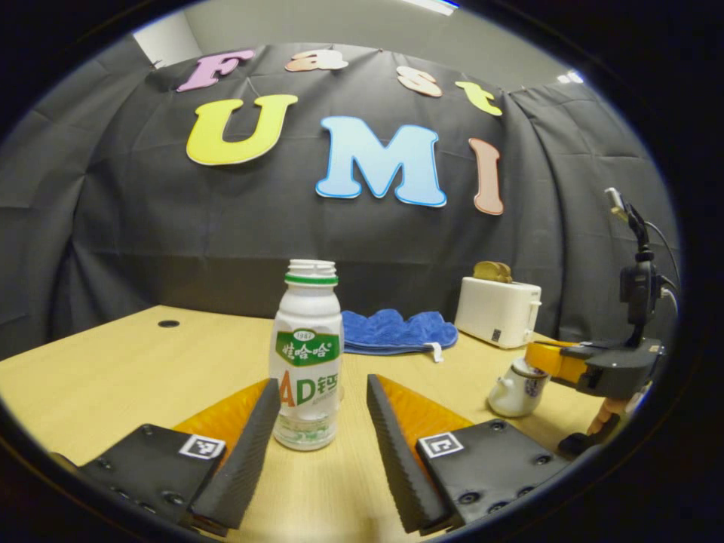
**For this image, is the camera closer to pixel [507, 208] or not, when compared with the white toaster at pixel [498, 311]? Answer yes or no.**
No.

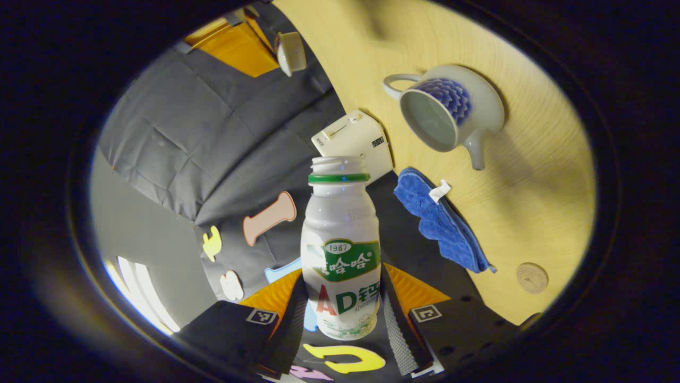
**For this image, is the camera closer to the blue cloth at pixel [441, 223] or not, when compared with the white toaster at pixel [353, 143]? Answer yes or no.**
Yes.

